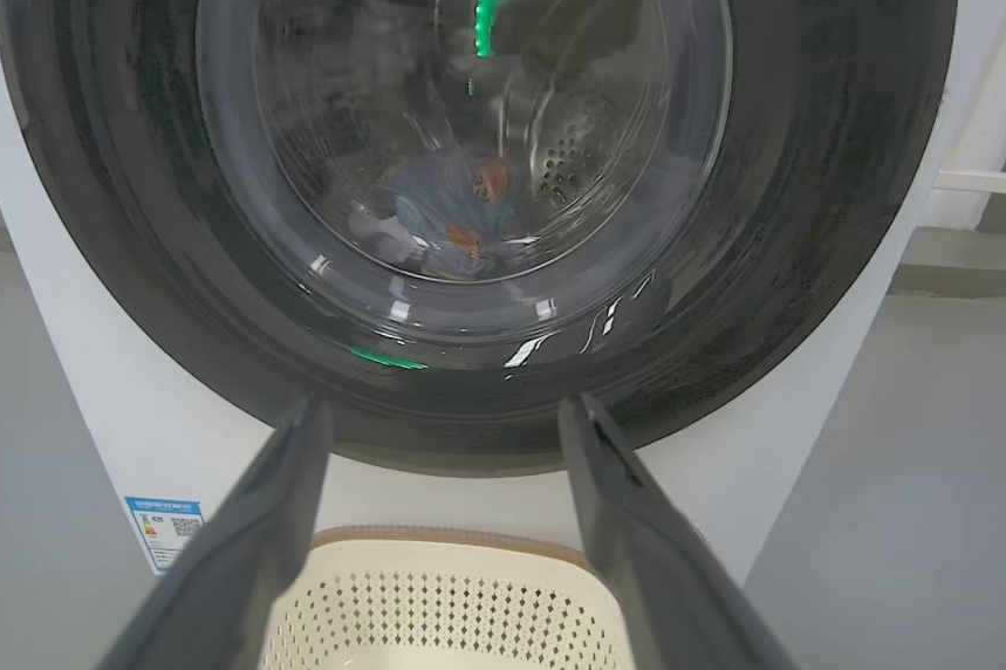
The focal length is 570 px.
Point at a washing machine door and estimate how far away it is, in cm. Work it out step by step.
Position in the image: (101, 196)
Edges: (47, 190), (908, 190)
Span in pixels = 908 − 47 = 861 px
Actual span ≈ 44.5 cm
Distance = focal length × actual span ÷ span in pixels = 570 × 44.5 ÷ 861 = 29.5 cm
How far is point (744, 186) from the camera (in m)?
0.298
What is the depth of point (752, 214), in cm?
30.1
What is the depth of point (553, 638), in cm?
46.8
